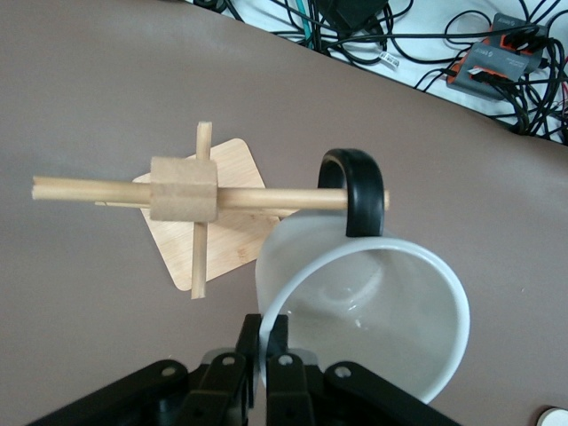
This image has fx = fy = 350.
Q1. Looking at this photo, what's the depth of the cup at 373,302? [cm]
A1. 20.3 cm

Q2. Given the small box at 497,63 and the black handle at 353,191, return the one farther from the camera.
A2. the small box

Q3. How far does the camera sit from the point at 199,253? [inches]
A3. 9.4 in

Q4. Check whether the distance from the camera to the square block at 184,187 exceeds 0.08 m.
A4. yes

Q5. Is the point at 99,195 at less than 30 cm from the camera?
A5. yes

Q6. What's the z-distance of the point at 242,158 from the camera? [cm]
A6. 46.9 cm

